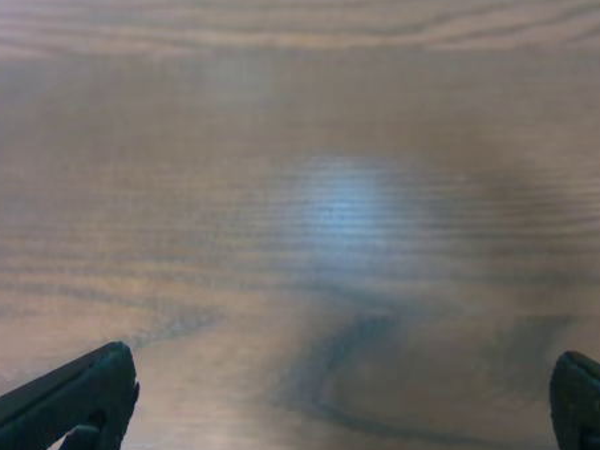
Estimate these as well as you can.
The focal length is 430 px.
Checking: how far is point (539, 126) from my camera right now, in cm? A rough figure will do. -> 23 cm
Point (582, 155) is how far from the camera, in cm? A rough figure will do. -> 22 cm
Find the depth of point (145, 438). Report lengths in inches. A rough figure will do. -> 7 in
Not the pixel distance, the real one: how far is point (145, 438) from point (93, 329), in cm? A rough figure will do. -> 6 cm
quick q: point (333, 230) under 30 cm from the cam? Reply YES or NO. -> YES
